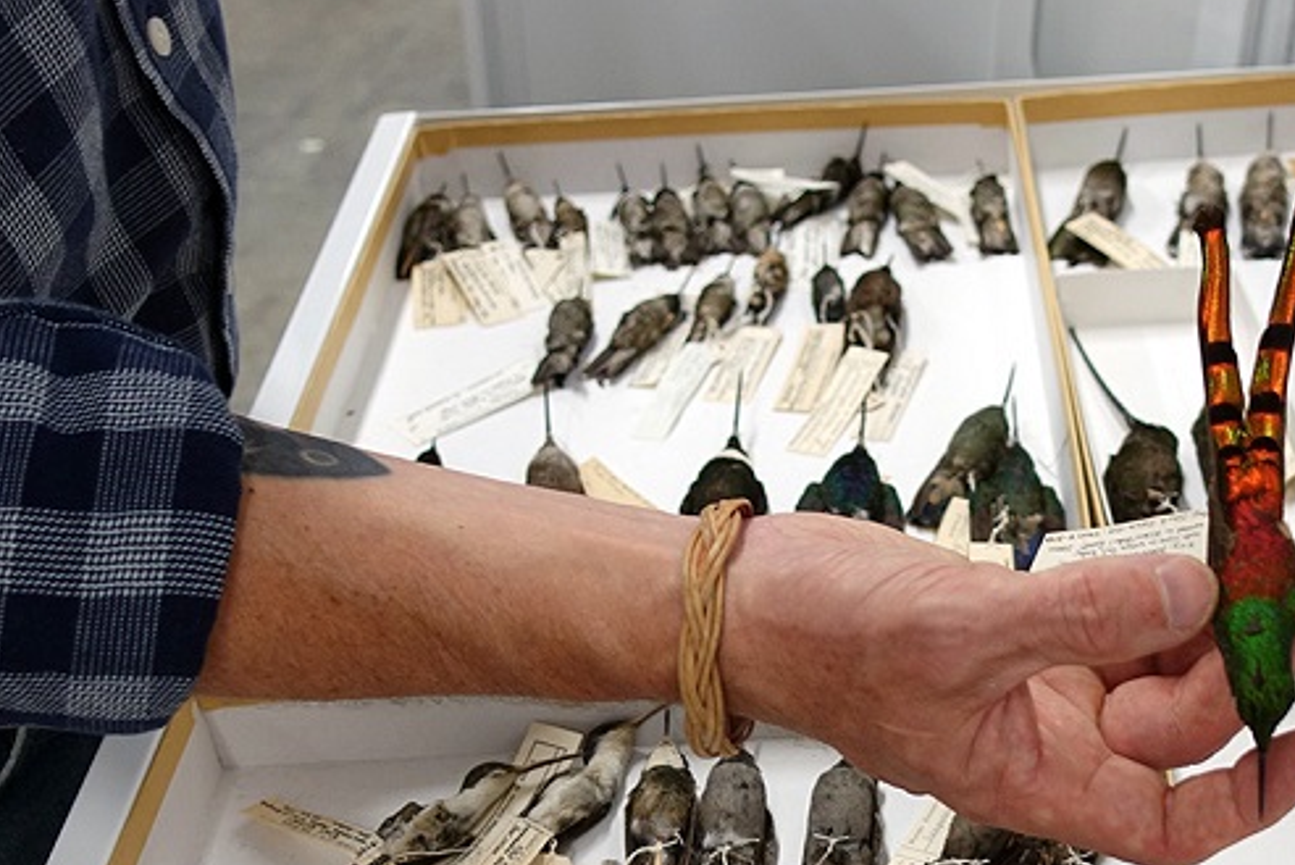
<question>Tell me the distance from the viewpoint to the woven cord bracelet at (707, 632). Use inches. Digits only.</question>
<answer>27.2</answer>
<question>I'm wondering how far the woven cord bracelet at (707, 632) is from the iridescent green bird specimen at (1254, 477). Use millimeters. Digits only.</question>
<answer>156</answer>
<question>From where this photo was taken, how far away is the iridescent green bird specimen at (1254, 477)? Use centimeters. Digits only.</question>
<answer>69.8</answer>
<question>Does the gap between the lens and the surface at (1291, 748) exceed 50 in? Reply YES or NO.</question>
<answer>NO.</answer>
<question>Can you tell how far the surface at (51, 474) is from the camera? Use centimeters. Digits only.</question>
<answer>64.4</answer>
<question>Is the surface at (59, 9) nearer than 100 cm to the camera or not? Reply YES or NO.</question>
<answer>YES.</answer>
